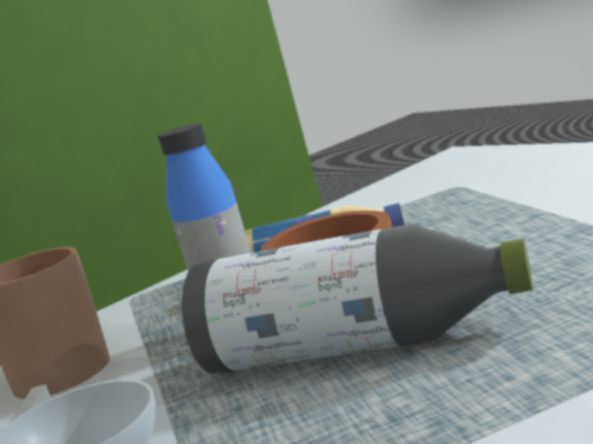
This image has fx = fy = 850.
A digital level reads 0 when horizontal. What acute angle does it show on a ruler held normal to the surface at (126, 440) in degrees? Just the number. 12
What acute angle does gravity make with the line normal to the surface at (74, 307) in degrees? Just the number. 89
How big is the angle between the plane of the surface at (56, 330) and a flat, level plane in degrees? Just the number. 88
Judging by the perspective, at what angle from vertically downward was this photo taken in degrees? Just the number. 76
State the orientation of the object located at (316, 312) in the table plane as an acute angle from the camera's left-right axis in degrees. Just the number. 15
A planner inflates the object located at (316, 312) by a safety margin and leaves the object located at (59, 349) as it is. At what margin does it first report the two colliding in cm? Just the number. 9.7
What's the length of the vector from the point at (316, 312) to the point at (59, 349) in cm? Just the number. 19.4
